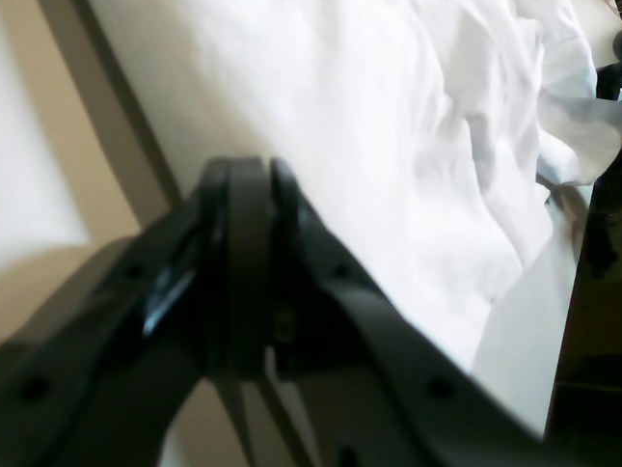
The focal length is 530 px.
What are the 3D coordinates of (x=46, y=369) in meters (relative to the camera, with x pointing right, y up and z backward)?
(-0.033, -0.017, -0.063)

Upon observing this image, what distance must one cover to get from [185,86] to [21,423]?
94 millimetres

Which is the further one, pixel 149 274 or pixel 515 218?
pixel 515 218

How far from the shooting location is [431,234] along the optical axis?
8.67 inches

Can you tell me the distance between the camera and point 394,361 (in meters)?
0.070

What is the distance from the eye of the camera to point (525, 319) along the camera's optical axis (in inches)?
12.52

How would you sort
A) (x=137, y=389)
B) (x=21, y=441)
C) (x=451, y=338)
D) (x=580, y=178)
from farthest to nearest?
(x=580, y=178)
(x=451, y=338)
(x=137, y=389)
(x=21, y=441)

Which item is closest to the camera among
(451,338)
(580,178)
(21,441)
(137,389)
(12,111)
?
(21,441)

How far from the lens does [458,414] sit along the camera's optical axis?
6.4 centimetres

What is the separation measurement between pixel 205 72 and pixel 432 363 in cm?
9.2

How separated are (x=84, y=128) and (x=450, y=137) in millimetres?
165

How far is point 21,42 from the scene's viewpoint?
111 mm

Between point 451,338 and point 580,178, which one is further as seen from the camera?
point 580,178

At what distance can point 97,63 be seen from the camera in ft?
0.418

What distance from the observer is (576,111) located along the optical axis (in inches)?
15.36

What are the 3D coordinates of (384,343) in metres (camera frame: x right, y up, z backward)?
(0.010, -0.015, -0.073)

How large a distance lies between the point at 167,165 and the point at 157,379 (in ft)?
0.236

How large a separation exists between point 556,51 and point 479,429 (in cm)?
38.9

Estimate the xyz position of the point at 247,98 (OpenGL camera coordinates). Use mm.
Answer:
(-17, 36, -137)

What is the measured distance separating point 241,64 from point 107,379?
3.73 inches

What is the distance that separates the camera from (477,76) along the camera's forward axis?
25.4cm

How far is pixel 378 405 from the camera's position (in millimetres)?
69
